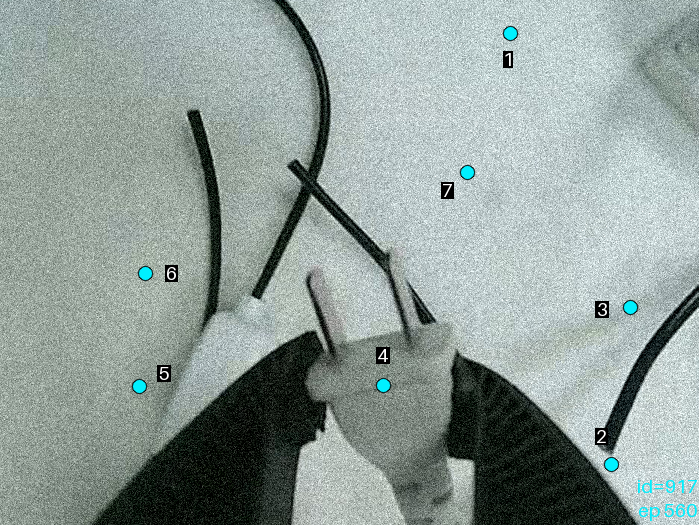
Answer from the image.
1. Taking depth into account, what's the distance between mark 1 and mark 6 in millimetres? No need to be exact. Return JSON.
{"result_mm": 149}
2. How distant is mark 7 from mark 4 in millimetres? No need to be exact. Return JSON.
{"result_mm": 123}
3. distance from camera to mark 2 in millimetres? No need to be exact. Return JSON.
{"result_mm": 225}
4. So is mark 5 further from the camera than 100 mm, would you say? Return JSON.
{"result": true}
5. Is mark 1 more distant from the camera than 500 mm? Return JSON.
{"result": false}
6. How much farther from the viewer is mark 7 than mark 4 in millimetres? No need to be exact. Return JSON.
{"result_mm": 106}
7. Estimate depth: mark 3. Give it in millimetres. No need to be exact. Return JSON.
{"result_mm": 220}
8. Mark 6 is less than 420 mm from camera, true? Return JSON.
{"result": true}
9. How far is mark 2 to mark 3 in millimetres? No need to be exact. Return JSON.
{"result_mm": 54}
